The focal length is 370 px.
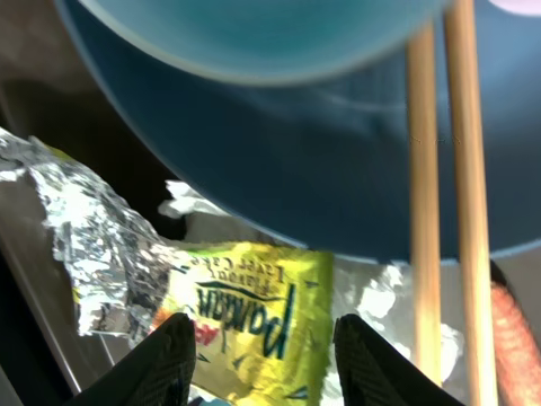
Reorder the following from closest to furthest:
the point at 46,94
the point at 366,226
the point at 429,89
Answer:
the point at 429,89 → the point at 366,226 → the point at 46,94

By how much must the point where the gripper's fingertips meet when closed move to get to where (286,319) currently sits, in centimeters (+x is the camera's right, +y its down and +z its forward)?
(0.8, 0.2, 1.9)

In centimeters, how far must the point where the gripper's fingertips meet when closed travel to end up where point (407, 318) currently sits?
4.7

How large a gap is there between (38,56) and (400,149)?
5.64 inches

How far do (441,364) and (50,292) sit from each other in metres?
0.161

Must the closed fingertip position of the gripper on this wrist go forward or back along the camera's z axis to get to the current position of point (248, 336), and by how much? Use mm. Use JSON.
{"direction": "forward", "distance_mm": 26}

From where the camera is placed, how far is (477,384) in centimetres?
10.9

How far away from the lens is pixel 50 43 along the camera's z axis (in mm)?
135

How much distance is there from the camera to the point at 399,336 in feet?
0.368

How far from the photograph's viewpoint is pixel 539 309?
0.594ft

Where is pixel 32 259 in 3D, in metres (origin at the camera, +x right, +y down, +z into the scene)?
(-0.105, 0.025, 0.158)

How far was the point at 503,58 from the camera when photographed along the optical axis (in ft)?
0.444

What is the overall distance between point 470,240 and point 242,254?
0.226 ft

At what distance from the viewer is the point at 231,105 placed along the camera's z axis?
0.432 feet

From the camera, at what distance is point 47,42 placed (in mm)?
135

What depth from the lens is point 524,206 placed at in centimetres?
11.6

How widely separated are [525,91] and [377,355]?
0.118 metres

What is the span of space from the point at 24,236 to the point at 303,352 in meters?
0.128

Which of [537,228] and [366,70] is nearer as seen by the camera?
[537,228]

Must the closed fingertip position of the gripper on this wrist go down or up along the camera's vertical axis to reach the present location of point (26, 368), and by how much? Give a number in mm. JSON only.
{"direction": "down", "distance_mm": 37}

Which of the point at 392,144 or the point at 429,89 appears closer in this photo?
the point at 429,89

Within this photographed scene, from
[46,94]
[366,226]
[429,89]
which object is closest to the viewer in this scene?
[429,89]

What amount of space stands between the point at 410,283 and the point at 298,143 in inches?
2.50

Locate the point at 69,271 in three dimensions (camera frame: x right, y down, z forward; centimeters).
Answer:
(-9.1, 3.1, 16.2)

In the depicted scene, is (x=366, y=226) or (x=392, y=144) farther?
(x=392, y=144)

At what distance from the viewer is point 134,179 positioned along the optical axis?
15.3cm

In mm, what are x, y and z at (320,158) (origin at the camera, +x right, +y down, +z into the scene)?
(19, -17, 139)
